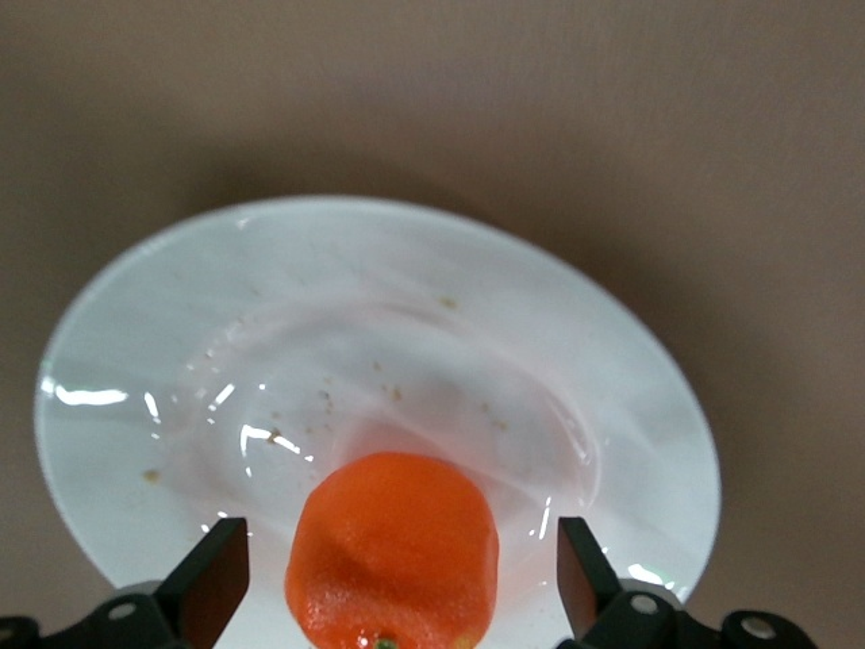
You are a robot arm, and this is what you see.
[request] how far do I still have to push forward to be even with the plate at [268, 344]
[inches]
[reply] 0.6 in
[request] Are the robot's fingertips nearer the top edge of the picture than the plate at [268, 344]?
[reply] no
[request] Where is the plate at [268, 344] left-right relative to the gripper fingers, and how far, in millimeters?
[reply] 46 mm to the left
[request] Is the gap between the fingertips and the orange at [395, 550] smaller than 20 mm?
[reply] yes
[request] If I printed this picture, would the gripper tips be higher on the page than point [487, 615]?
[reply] yes
